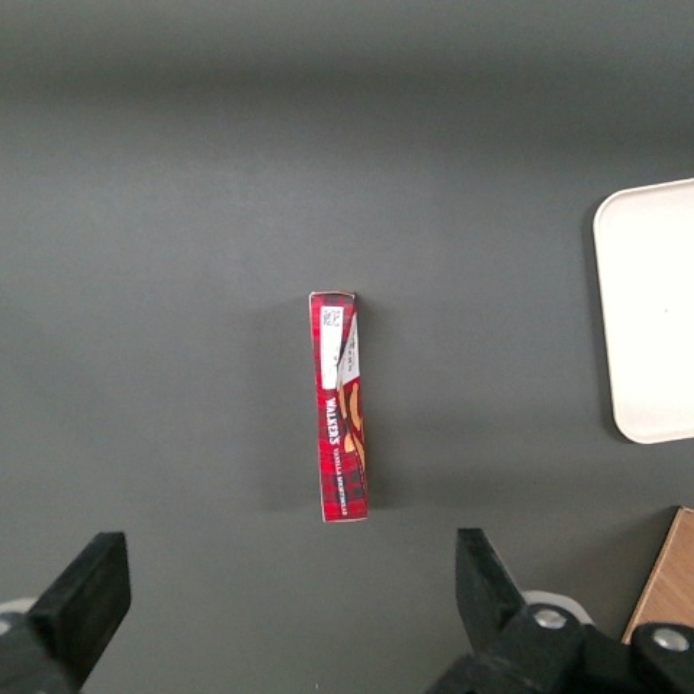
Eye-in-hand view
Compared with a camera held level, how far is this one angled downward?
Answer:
About 84 degrees
